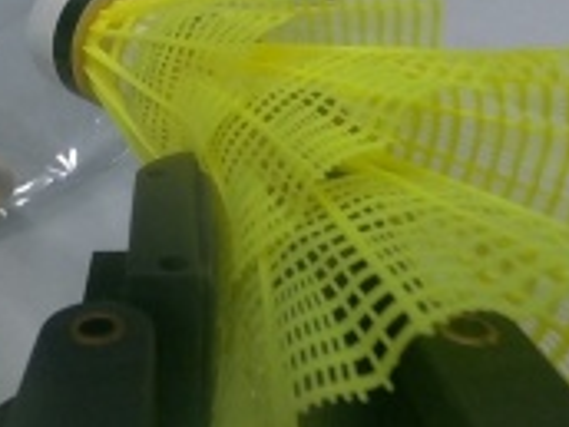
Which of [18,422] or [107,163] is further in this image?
[107,163]

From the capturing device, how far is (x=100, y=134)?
29.9cm

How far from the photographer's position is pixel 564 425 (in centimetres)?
6.2

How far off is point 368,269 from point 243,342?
0.017 meters

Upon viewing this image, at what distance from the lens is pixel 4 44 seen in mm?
334

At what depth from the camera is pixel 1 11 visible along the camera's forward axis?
0.349 metres

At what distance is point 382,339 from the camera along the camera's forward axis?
7.6 centimetres

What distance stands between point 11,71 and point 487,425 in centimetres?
31.2

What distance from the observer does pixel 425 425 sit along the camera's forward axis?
0.225 ft

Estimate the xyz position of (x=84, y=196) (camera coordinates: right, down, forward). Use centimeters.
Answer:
(-8.0, -0.6, 28.1)

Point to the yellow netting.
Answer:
[401,150]

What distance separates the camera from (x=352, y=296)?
0.081 metres

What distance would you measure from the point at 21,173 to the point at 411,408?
24.7 cm

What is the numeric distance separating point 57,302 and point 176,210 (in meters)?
0.182

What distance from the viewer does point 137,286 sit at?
75 mm

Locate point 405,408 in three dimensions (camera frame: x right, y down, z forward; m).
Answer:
(0.011, 0.019, 0.074)
